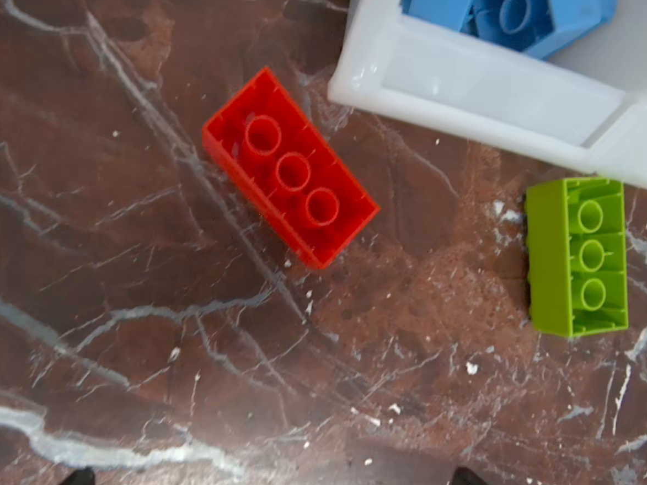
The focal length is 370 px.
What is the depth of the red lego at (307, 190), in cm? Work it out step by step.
Actual span ≈ 6.5 cm
Opposite edges: (229, 100), (351, 240)
Span in the image = √((351 − 229)² + (240 − 100)²) = 186 px
Distance from the camera = focal length × actual span / span in the image = 370 × 6.5 / 186 = 12.9 cm
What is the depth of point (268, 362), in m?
0.158
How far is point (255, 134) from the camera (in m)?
0.135
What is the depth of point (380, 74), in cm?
12.5
